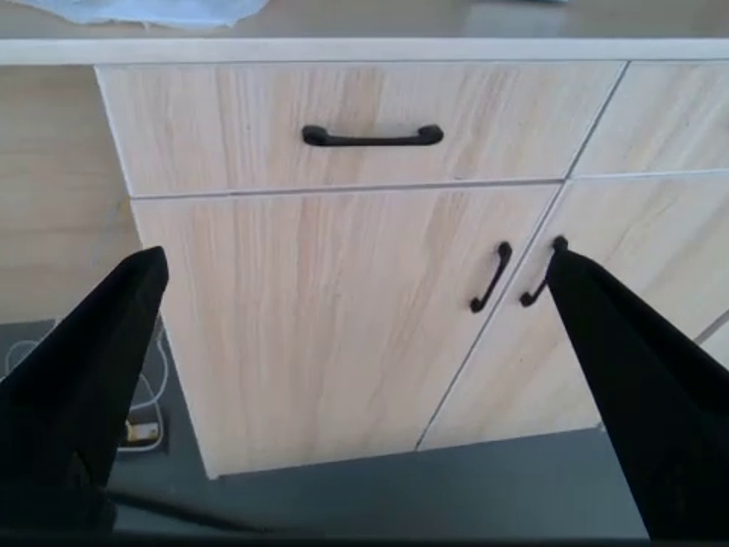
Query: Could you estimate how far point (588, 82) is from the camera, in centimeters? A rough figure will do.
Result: 48 centimeters.
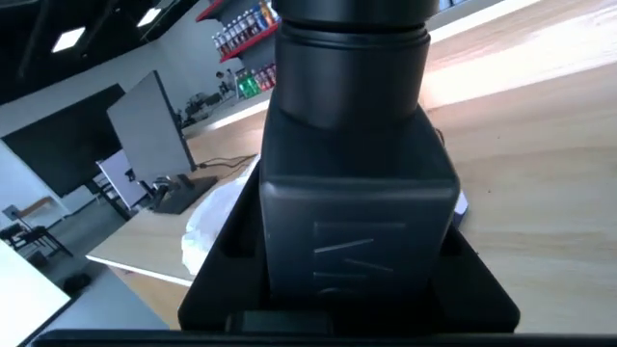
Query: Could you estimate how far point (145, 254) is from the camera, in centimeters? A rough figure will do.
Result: 84 centimeters.
